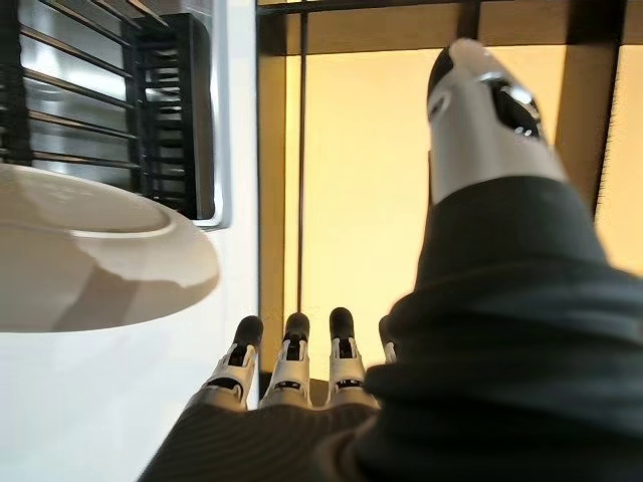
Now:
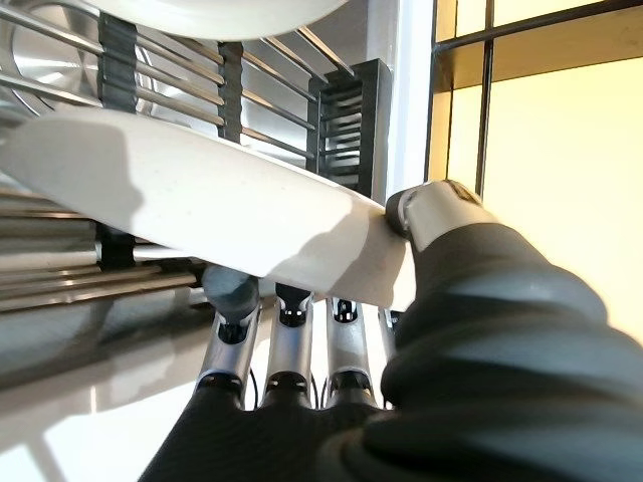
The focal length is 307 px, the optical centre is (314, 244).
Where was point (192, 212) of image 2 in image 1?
out of view
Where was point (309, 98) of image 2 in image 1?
[122, 44]
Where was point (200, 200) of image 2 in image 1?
out of view
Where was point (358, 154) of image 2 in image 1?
[180, 109]
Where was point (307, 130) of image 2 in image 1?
[124, 78]
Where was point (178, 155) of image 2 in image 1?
out of view
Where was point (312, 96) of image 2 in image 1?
[126, 42]
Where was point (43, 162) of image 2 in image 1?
out of view
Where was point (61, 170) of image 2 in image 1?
out of view
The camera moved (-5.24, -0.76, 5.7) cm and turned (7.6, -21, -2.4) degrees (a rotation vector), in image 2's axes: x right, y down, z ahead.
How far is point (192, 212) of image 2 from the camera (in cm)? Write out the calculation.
Match in image 1: out of view, so can't triangulate
Estimated depth ≈ 8.5 cm
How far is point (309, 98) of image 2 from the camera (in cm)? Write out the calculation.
Match in image 1: (122, 44)
Lens distortion: small
With the camera's turn undone = (122, 44) rotated by (-7.6, 21, 2.4) degrees = (267, 114)
Parallax in x = 267 - 309 = -42 px
Pixels from centre = 267 - 314 = -47 px
Depth = (focal length * move right - pixels from centre * move ahead) / parallax = (307 * (-5.24) - (-47) * 5.7) / (-42) = (-1608.68 - (-267.9)) / (-42) = -1340.78 / (-42) = 31.9 cm
